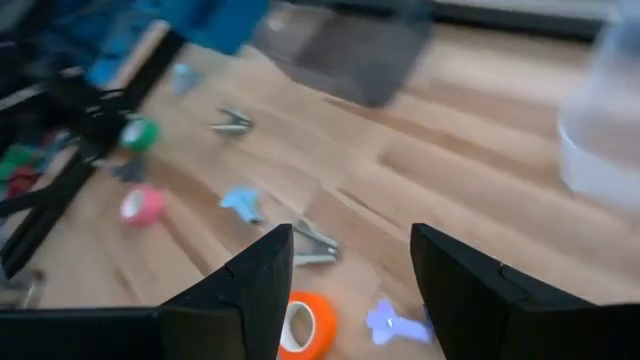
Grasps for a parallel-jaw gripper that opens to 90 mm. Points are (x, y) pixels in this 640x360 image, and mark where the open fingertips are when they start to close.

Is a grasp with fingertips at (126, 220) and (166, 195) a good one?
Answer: Yes

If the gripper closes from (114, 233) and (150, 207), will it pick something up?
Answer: No

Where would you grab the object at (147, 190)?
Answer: [[134, 233], [157, 183]]

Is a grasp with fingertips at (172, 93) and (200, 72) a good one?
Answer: Yes

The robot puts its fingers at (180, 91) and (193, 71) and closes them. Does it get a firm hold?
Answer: No

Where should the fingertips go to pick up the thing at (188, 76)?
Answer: [[186, 93], [193, 63]]

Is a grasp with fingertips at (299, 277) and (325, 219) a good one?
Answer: Yes

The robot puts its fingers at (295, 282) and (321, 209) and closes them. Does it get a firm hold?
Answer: Yes

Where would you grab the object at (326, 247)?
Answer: [[317, 210], [321, 278]]

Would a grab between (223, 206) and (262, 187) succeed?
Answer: Yes

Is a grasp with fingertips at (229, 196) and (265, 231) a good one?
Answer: Yes

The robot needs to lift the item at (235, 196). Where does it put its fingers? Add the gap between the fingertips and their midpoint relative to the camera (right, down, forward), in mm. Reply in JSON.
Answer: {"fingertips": [[230, 229], [263, 179]], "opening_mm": 73, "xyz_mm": [-98, 28, 405]}

